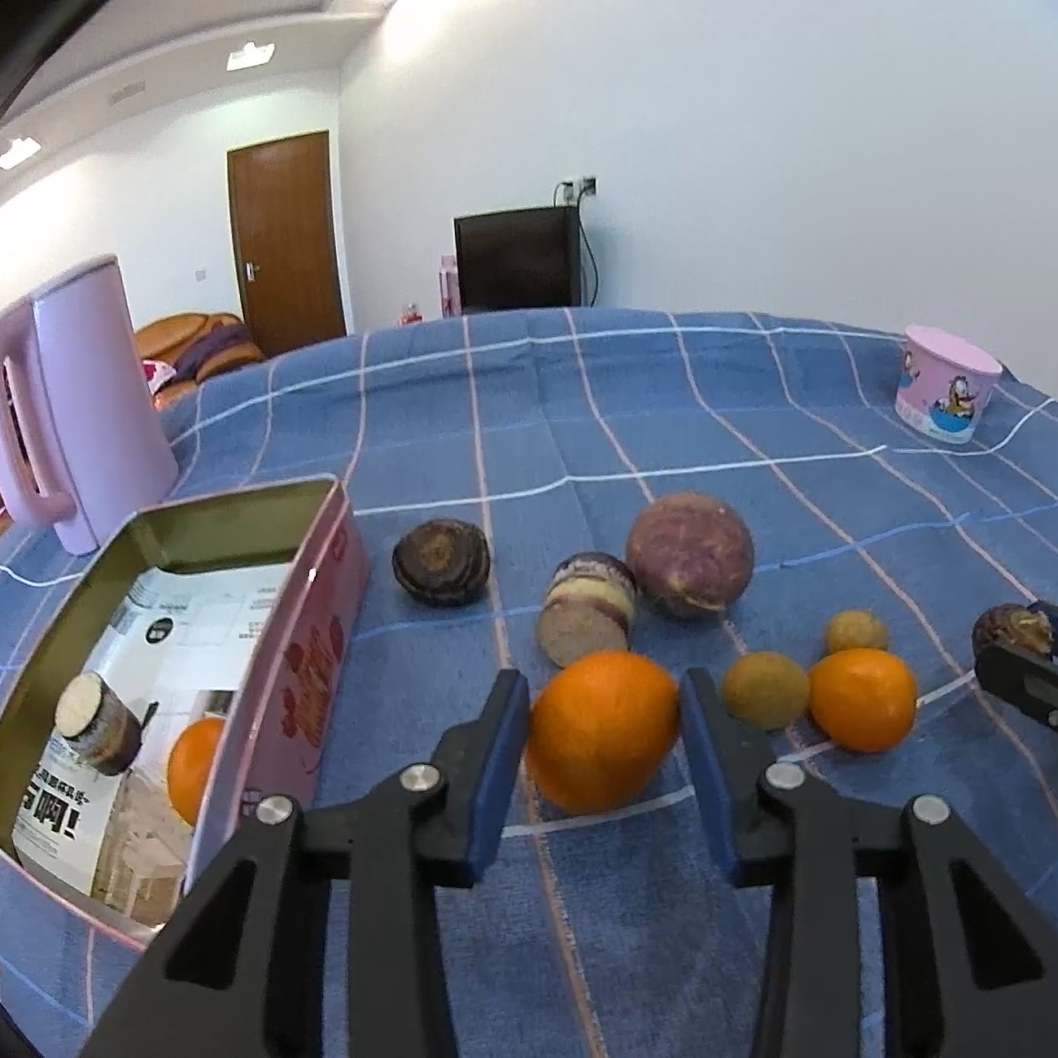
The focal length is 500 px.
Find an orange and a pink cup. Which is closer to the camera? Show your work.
Orange: at (605, 718), depth ~ 11.3 cm
Pink cup: at (949, 376), depth ~ 33.1 cm
Compare the depths: 11.3 < 33.1
Answer: orange
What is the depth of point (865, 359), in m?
0.422
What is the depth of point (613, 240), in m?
1.419
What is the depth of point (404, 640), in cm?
18.6
